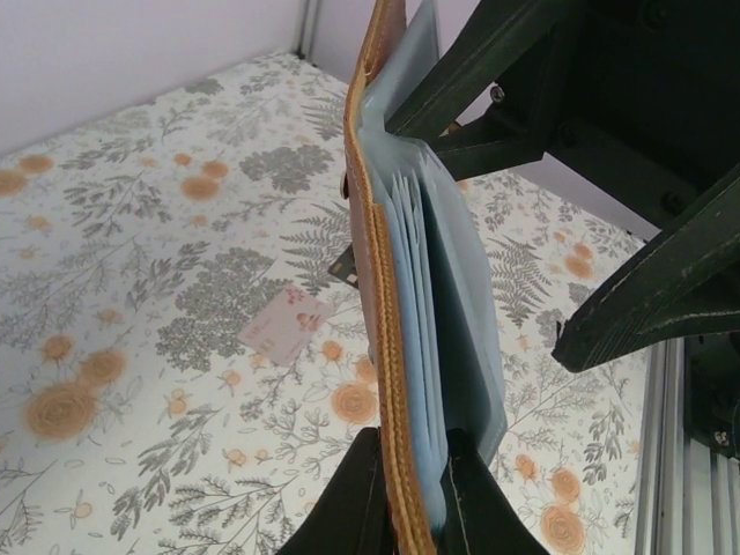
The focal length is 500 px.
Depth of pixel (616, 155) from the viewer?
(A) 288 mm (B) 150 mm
(B) 150 mm
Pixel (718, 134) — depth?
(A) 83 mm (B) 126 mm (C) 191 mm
(B) 126 mm
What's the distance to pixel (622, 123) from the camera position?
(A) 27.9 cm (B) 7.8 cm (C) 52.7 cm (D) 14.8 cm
(D) 14.8 cm
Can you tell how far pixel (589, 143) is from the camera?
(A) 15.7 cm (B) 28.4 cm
(A) 15.7 cm
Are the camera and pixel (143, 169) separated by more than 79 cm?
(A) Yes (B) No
(B) No
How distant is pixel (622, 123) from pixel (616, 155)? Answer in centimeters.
1.0 cm
